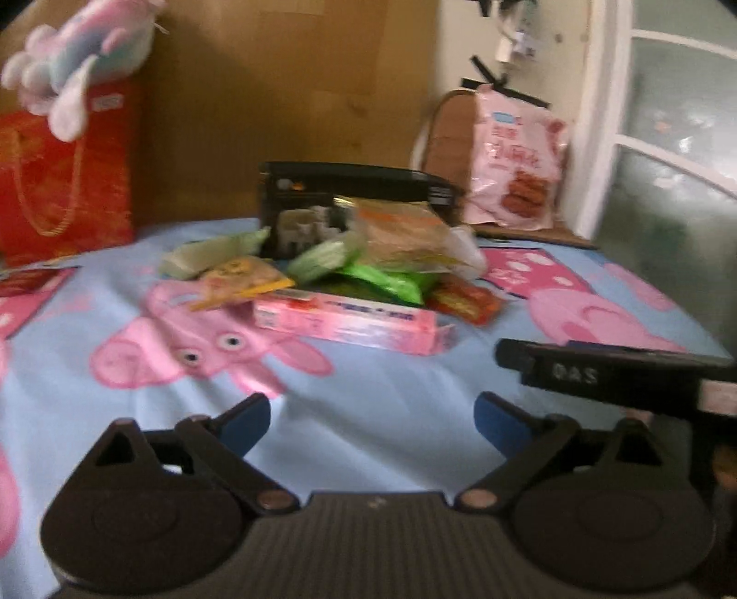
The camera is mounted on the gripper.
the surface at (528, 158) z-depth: 0.461 m
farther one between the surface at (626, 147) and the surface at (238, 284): the surface at (626, 147)
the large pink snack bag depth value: 0.457 m
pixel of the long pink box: (345, 323)
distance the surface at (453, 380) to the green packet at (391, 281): 0.083 m
